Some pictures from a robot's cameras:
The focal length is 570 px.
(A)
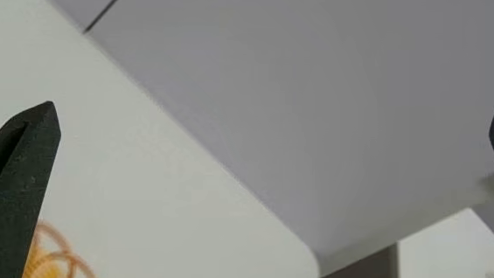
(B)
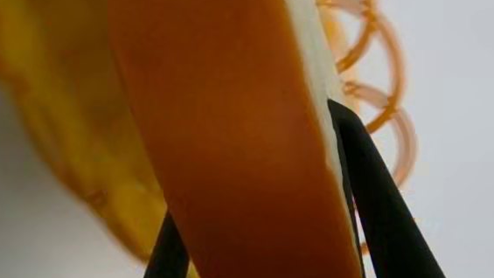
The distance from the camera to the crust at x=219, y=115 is 6.3 cm.
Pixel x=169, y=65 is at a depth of 6.1 cm.
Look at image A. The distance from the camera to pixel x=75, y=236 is 47.8 cm.
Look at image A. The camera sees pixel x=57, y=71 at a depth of 55.8 cm.
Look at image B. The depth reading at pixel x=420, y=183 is 30.1 cm.
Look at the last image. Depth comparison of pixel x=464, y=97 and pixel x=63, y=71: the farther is pixel x=464, y=97.
